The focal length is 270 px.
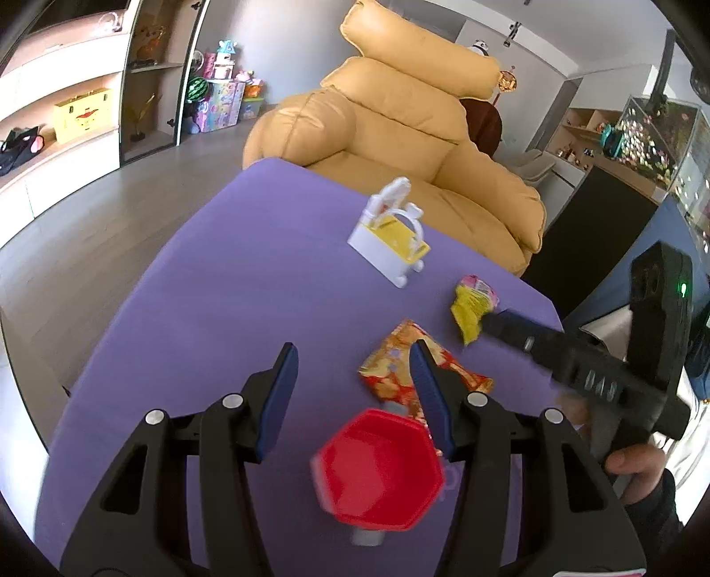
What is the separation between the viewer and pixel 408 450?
138mm

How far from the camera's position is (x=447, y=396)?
0.078 meters

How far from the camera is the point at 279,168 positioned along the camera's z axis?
32.8 cm

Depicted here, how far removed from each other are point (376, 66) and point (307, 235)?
876 millimetres

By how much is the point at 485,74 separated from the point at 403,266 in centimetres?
103.8

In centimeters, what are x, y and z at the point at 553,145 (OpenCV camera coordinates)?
(261.5, -180.6, 249.2)

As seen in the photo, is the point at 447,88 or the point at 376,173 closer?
the point at 376,173

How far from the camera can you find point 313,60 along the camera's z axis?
6.713ft

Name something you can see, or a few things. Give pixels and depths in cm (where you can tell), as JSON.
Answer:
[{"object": "purple table", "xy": [213, 302], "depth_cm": 17.1}, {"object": "yellow leather armchair", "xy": [400, 129], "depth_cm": 79.4}, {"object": "dark blue partition", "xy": [654, 231]}, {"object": "red hexagonal cup", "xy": [380, 473], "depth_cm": 13.4}]

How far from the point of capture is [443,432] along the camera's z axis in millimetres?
68

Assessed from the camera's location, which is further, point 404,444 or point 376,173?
point 376,173

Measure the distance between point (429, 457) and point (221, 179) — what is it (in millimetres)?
1394

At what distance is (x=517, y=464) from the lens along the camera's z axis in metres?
0.166

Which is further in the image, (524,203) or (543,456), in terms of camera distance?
(524,203)

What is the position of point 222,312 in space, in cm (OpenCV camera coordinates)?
(-8.8, 1.9, 16.9)

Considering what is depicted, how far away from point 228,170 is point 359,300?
1.358 m

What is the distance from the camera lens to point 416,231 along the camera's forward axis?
0.228m

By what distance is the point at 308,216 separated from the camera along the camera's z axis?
0.916 ft
